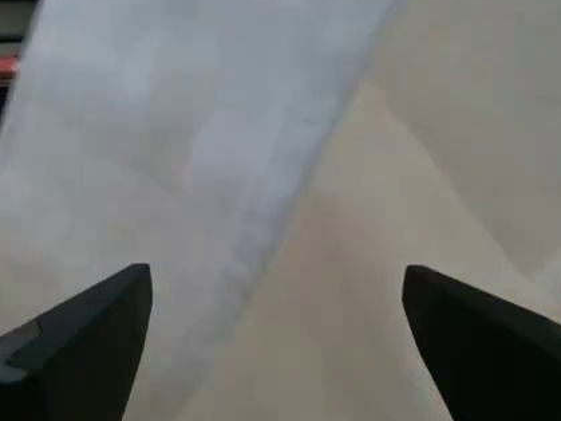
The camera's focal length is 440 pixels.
Of the two, the spot at pixel (240, 361) and the spot at pixel (91, 414), the farther is the spot at pixel (240, 361).
Seen from the camera, the spot at pixel (271, 353) lies at a depth of ten inches.
Comparing how far the spot at pixel (137, 256) and the spot at pixel (74, 309) are from the camera, the nearer is the spot at pixel (74, 309).
